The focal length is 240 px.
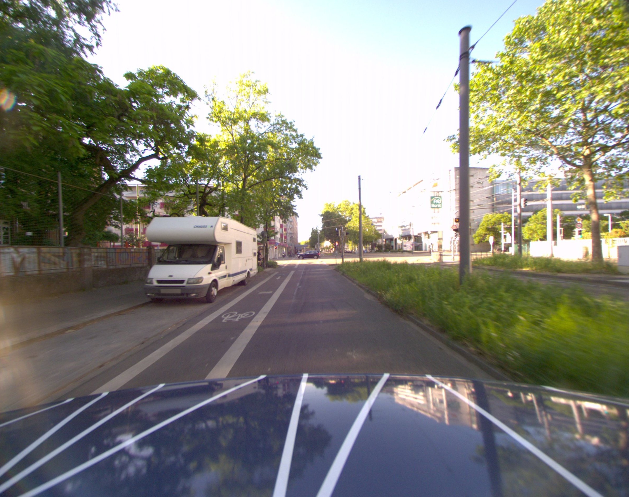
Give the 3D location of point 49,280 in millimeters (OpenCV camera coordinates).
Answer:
(-8964, 1088, 7711)

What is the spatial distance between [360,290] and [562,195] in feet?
321

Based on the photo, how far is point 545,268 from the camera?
13.3 m

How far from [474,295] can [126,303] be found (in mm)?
9933

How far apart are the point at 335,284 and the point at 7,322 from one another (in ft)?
34.2

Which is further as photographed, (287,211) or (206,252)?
(287,211)

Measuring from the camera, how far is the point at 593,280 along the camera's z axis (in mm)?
10206

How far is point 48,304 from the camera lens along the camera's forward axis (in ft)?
24.2

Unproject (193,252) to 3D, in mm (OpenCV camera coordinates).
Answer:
(-4589, 149, 8841)

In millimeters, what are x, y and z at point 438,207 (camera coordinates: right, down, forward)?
(38909, -13052, 77431)

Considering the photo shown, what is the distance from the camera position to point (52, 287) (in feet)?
25.7

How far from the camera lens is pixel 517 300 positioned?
4.66 metres

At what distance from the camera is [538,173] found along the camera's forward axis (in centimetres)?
1733

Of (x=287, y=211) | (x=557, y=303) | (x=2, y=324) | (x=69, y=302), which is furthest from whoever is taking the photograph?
(x=287, y=211)

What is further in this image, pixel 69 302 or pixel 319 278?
pixel 319 278

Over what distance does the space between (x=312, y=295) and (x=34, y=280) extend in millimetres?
9014

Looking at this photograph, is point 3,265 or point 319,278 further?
point 319,278

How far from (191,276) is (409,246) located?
81025 millimetres

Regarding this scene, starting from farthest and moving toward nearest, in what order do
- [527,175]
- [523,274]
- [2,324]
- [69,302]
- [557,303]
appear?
[527,175] → [523,274] → [69,302] → [2,324] → [557,303]

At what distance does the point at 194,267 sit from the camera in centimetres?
730

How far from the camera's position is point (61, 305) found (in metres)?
7.14

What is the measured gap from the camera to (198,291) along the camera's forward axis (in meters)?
6.82

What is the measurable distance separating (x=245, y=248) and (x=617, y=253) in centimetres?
1622
